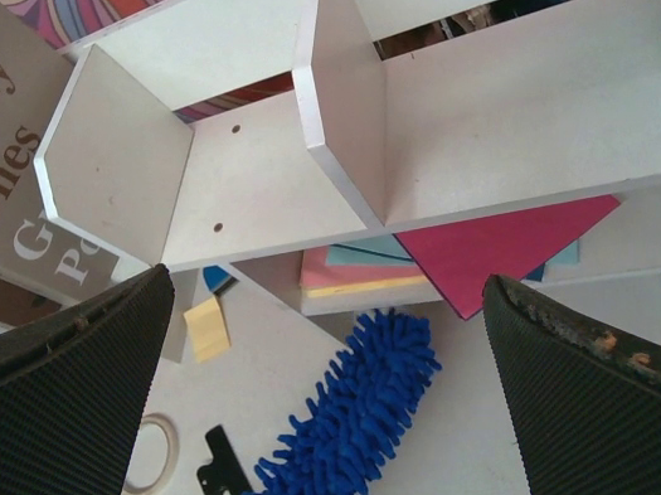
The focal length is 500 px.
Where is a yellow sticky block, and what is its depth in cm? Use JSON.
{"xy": [209, 336], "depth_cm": 64.5}
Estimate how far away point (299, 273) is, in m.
0.47
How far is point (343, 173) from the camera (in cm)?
26.4
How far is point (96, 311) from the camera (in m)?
0.11
